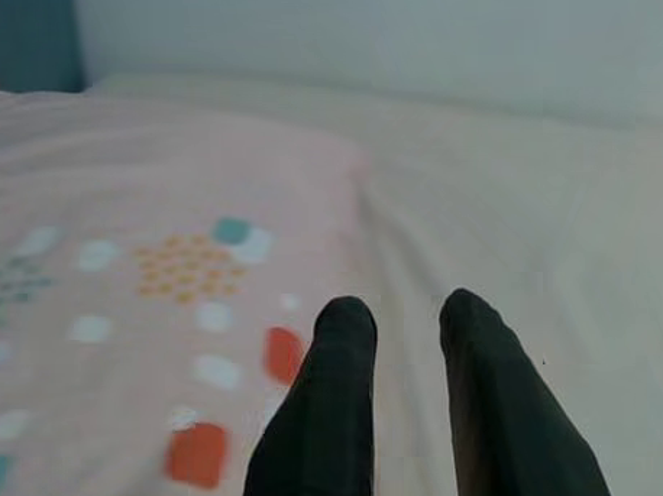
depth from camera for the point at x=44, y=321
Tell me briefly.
Roughly 28.1 cm from the viewpoint.
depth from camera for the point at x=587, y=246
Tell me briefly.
Roughly 62.6 cm from the viewpoint.
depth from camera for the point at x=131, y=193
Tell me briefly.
Roughly 36.7 cm from the viewpoint.
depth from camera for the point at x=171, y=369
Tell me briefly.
Roughly 27.0 cm from the viewpoint.
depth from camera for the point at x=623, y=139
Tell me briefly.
Roughly 86.6 cm from the viewpoint.
